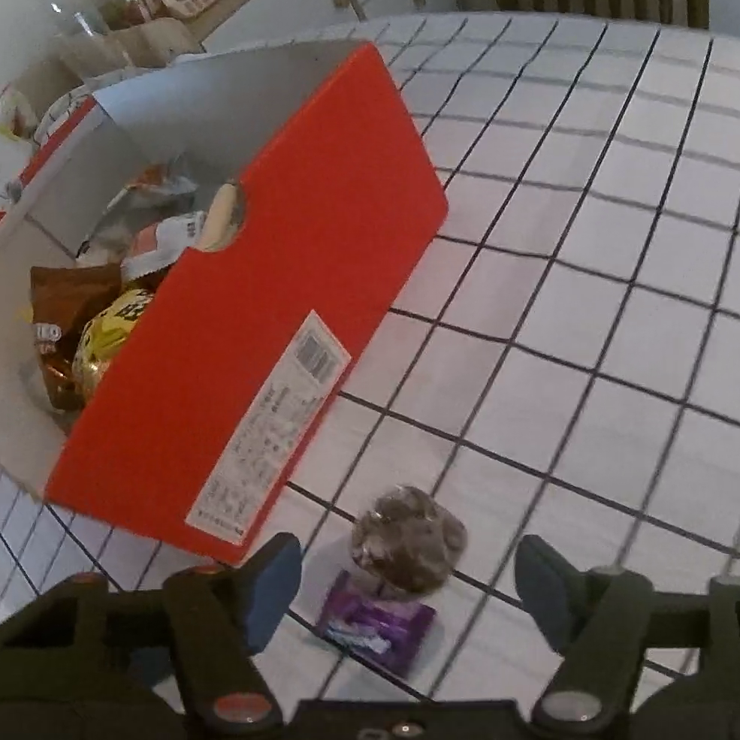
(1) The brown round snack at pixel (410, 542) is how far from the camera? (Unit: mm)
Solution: 177mm
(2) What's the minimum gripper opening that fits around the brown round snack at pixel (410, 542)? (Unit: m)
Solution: 0.036m
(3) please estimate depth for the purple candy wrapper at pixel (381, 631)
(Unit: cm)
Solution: 19.1cm
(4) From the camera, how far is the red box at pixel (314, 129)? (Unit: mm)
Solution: 180mm
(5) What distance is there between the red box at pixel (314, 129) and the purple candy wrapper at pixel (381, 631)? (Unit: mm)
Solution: 182mm
